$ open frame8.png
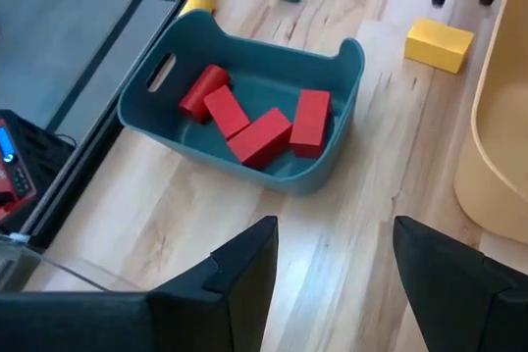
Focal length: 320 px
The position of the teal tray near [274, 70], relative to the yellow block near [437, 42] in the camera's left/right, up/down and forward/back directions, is 0.166 metres left, 0.018 metres down and 0.031 metres forward.
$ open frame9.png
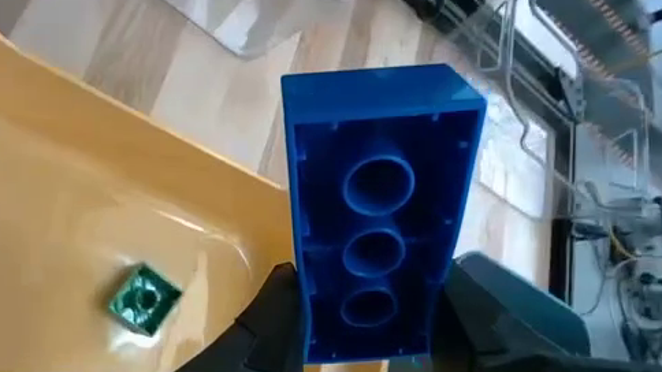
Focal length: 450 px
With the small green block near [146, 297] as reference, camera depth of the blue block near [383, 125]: closer.
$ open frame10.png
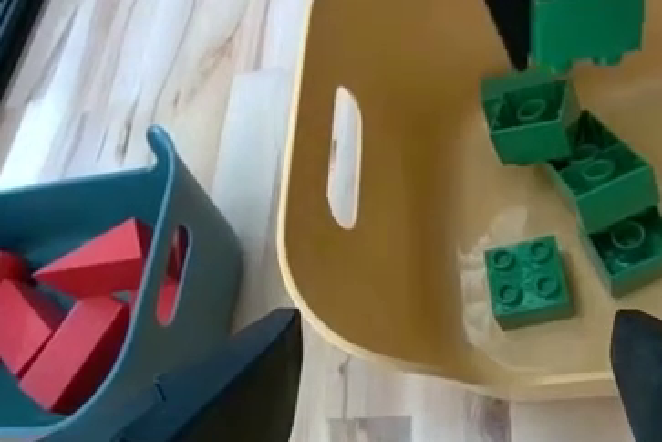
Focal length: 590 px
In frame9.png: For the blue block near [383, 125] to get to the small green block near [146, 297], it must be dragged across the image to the left.
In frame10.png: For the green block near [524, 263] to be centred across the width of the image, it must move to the left.
